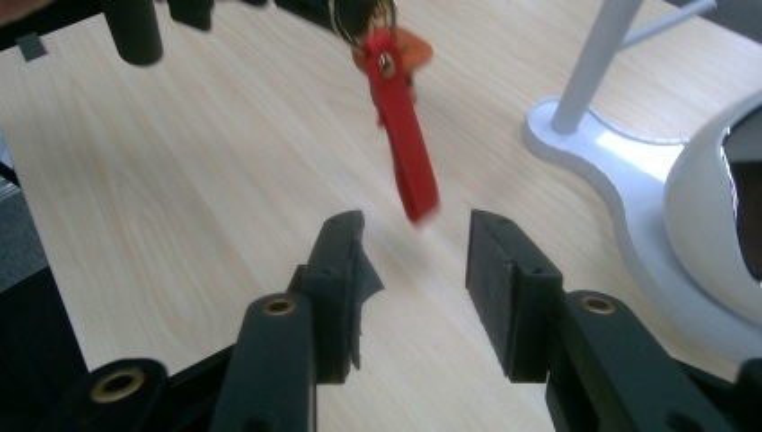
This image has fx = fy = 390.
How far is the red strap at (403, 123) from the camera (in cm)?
18.2
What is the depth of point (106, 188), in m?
0.305
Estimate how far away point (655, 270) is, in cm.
23.7
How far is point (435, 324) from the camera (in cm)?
23.9
